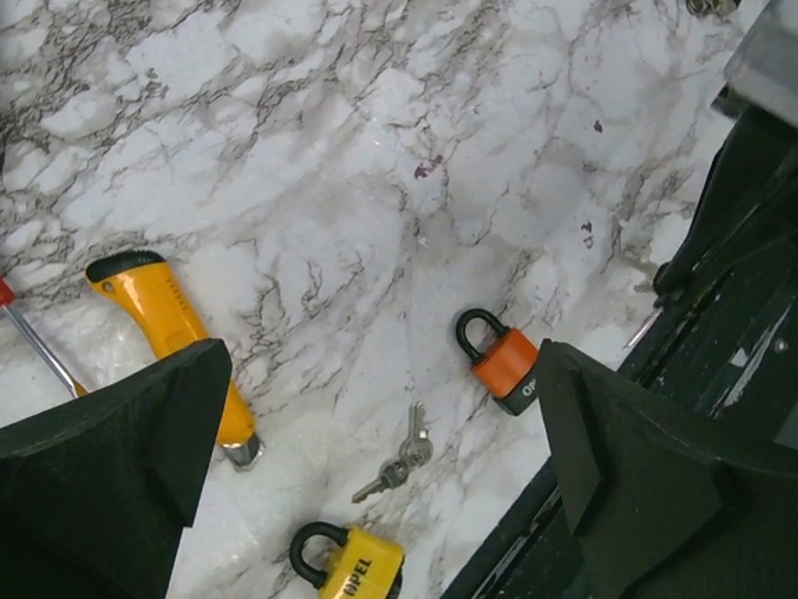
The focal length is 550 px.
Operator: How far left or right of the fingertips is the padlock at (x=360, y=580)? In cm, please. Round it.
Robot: 2 cm to the left
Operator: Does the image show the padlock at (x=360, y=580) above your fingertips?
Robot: no
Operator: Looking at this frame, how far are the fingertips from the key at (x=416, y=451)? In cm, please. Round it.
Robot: roughly 23 cm
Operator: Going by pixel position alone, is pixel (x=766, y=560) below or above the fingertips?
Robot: below
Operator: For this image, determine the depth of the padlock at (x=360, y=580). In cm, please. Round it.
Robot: roughly 31 cm
